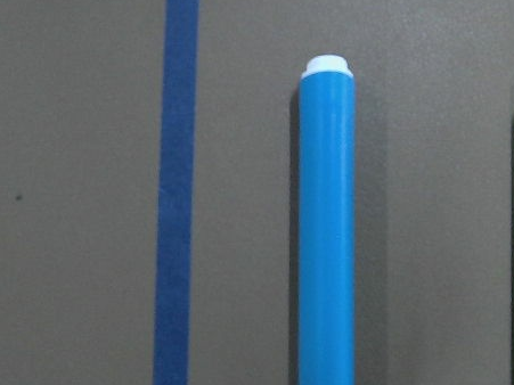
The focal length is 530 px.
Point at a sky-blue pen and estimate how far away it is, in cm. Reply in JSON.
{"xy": [326, 81], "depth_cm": 14.6}
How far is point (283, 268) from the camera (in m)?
0.15
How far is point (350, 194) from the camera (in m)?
0.15
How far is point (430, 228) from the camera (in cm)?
15.7
